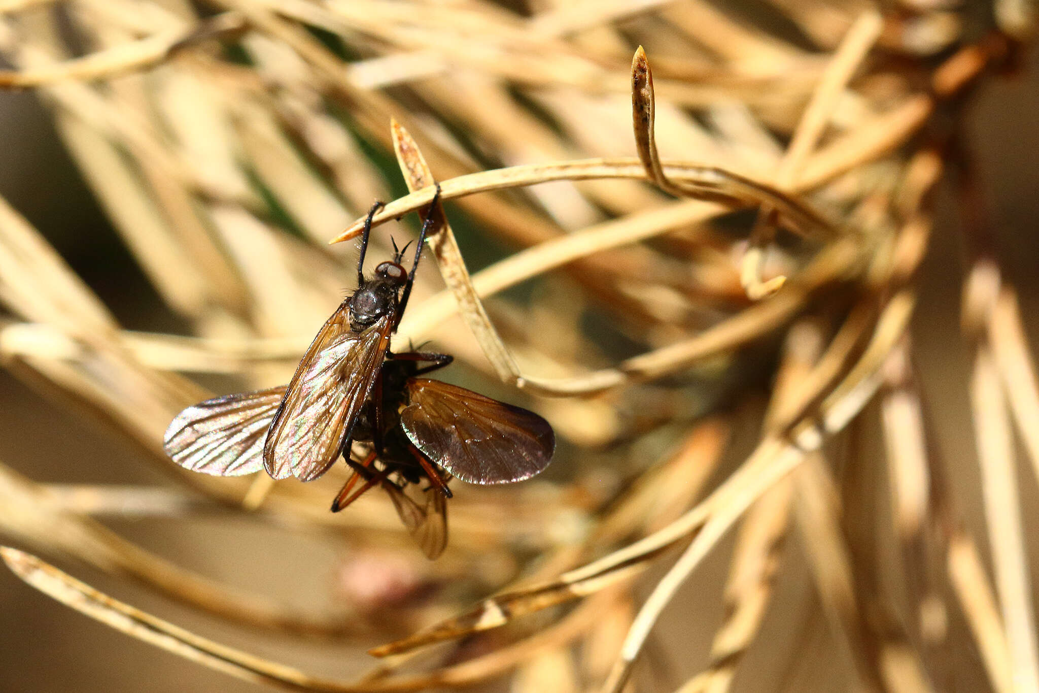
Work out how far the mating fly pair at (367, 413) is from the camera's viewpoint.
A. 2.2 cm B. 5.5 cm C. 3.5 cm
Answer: B. 5.5 cm
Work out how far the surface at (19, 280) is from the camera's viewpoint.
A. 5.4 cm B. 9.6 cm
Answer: A. 5.4 cm
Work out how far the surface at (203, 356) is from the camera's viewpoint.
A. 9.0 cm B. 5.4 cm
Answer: B. 5.4 cm
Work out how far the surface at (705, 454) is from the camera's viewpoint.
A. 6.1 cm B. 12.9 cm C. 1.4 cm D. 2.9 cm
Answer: A. 6.1 cm
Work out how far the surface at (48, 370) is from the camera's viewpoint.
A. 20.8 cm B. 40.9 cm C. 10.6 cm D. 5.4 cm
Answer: D. 5.4 cm
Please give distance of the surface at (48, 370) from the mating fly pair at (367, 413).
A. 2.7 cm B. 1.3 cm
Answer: B. 1.3 cm
